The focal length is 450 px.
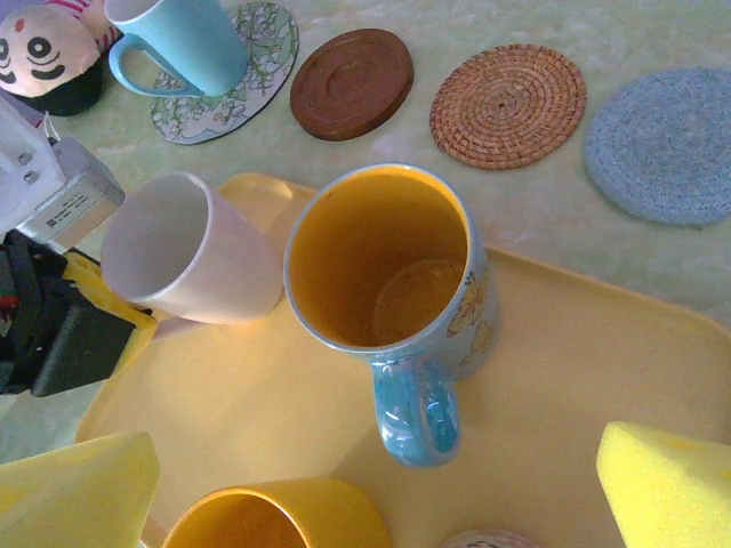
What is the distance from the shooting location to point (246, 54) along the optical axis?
44.8cm

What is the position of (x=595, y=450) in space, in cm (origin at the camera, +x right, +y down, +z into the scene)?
(11.8, 9.1, 22.9)

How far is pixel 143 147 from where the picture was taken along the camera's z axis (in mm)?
461

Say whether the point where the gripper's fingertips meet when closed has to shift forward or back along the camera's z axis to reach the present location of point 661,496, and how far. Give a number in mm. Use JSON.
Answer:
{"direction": "back", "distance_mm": 18}

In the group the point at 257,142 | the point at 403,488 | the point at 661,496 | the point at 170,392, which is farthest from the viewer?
the point at 257,142

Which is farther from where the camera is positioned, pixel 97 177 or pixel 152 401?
pixel 152 401

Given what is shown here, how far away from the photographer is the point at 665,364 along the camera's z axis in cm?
23.0

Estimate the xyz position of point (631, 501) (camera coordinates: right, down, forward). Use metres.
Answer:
(0.050, 0.043, 0.083)

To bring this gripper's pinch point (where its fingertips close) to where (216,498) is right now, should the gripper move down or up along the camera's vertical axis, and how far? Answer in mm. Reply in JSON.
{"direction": "down", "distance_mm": 60}

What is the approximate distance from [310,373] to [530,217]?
0.179 m

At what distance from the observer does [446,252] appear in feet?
0.898

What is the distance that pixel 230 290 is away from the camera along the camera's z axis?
0.850 feet

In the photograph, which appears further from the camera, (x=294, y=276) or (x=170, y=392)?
(x=170, y=392)

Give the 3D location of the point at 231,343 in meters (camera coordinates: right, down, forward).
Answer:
(-0.103, 0.051, 0.333)

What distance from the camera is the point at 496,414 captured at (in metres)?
0.252

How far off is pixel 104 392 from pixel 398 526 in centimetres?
25.2

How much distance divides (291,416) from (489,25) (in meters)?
0.335

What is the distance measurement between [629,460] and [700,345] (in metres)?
0.189

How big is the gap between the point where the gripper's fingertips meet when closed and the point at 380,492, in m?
0.190

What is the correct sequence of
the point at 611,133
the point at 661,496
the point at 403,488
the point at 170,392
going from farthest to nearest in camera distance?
the point at 170,392 → the point at 611,133 → the point at 403,488 → the point at 661,496

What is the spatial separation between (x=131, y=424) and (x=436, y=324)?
0.288 metres

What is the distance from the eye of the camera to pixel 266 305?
0.307 metres

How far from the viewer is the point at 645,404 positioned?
8.96 inches

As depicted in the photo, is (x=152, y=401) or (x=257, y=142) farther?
(x=257, y=142)

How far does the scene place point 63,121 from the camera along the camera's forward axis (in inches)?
21.11

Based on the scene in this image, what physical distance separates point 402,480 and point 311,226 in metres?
0.158

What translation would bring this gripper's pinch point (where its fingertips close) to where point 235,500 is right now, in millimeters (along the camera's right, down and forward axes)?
(-62, 67, 109)
